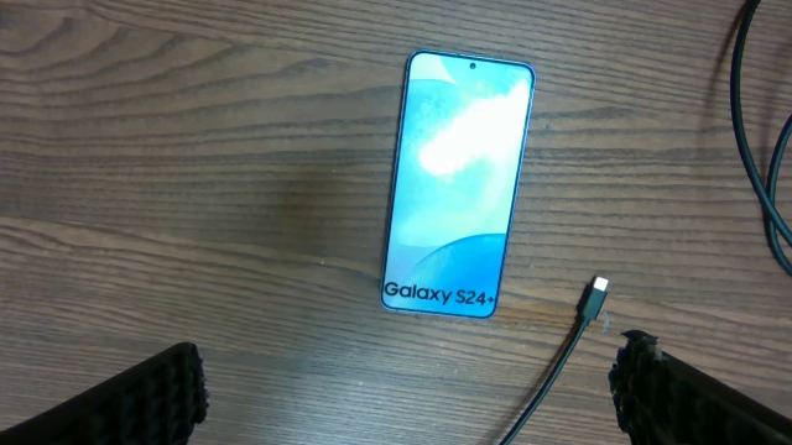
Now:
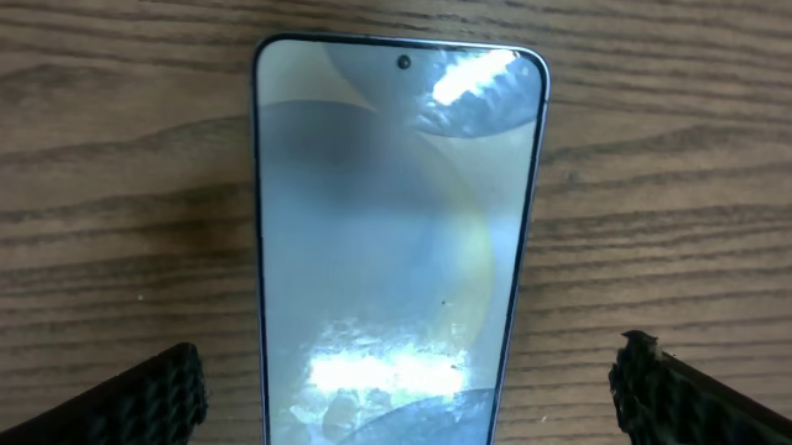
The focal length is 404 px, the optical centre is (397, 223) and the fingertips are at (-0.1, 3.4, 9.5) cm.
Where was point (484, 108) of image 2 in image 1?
[507, 88]
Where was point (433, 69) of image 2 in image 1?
[486, 70]
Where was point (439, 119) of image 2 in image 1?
[486, 92]
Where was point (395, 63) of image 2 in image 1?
[469, 66]
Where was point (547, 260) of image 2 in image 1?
[534, 169]
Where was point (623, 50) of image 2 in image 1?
[570, 68]
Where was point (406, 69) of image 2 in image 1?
[473, 69]
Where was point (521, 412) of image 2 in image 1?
[519, 259]
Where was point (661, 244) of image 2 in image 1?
[593, 166]
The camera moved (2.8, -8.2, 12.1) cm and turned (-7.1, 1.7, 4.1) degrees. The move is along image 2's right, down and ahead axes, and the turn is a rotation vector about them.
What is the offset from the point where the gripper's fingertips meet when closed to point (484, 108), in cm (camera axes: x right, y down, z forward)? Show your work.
In image 1: (507, 88)
Lens distortion: small
With the camera's turn undone = (507, 88) rotated by (7.1, -1.7, -4.1) degrees = (487, 23)
Disparity in y = 23 - 108 = -85 px
Pixels from centre = 23 - 223 = -200 px
Depth = (focal length * move down - pixels from centre * move ahead) / disparity = (404 * (-8.2) - (-200) * 12.1) / (-85) = (-3312.8 - (-2420)) / (-85) = -892.8 / (-85) = 10.5 cm
Right of the camera = (x - centre x) * depth / focal length = (484 - 397) * 10.5 / 404 = 2.3 cm
Down from the camera = (y - centre y) * depth / focal length = (108 - 223) * 10.5 / 404 = -3.0 cm
Offset = (right, down, depth) - fingertips = (2.3, -3.0, 10.5) - (-0.1, 3.4, 9.5) = (2.4, -6.4, 1.0) cm
Between the fingers? no
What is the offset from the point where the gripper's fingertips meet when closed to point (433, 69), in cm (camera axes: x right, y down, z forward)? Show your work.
In image 1: (486, 70)
Lens distortion: small
With the camera's turn undone = (486, 70) rotated by (7.1, -1.7, -4.1) degrees = (465, 5)
Disparity in y = 5 - 69 = -64 px
Pixels from centre = 5 - 223 = -218 px
Depth = (focal length * move down - pixels from centre * move ahead) / disparity = (404 * (-8.2) - (-218) * 12.1) / (-64) = (-3312.8 - (-2637.8)) / (-64) = -675 / (-64) = 10.5 cm
Right of the camera = (x - centre x) * depth / focal length = (433 - 397) * 10.5 / 404 = 0.9 cm
Down from the camera = (y - centre y) * depth / focal length = (69 - 223) * 10.5 / 404 = -4.0 cm
Offset = (right, down, depth) - fingertips = (0.9, -4.0, 10.5) - (-0.1, 3.4, 9.5) = (1.0, -7.4, 1.0) cm
Between the fingers? no
